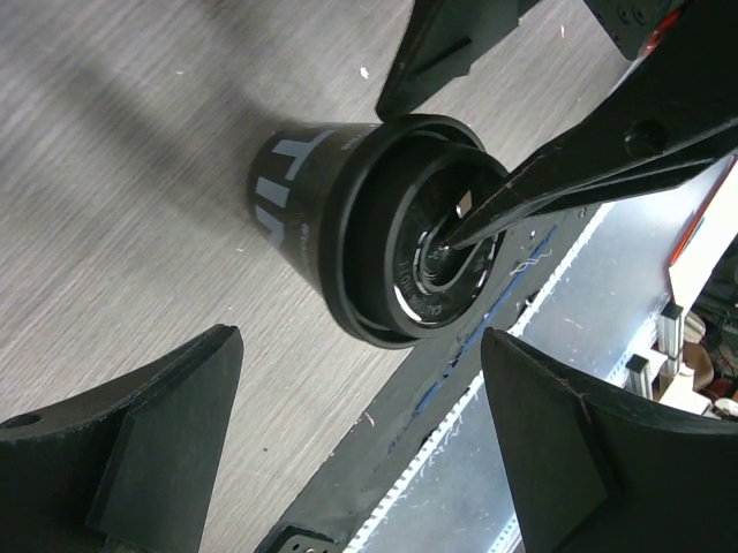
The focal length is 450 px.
Comparing the spot at [212, 524] and the spot at [605, 256], the more distant object is the spot at [605, 256].
The distance from the camera to the spot at [403, 209] is 139 mm.
The spot at [554, 129] sits 371 mm from the camera.
Relative to the camera, the spot at [379, 363] sits at a depth of 341 mm.
